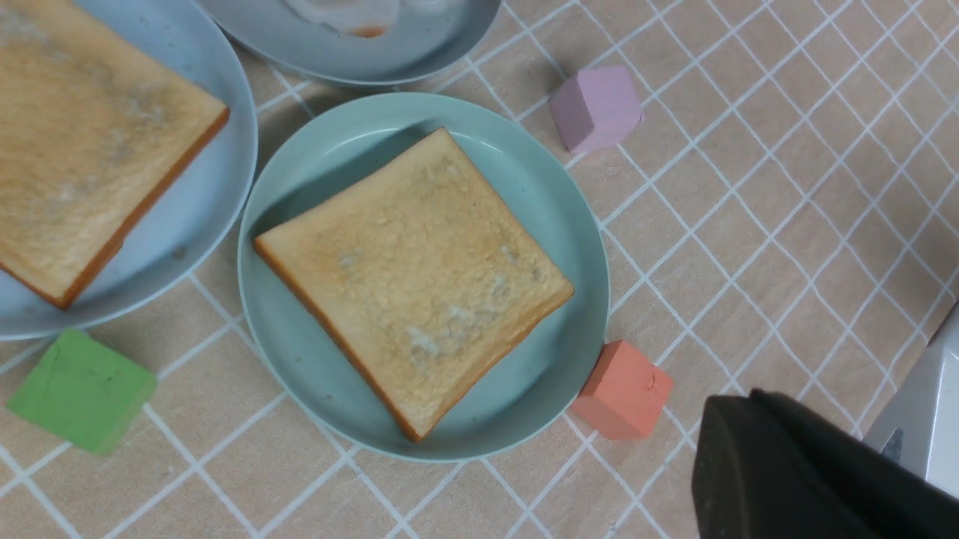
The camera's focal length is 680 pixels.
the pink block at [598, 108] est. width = 5.0 centimeters
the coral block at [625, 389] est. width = 4.1 centimeters
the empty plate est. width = 18.9 centimeters
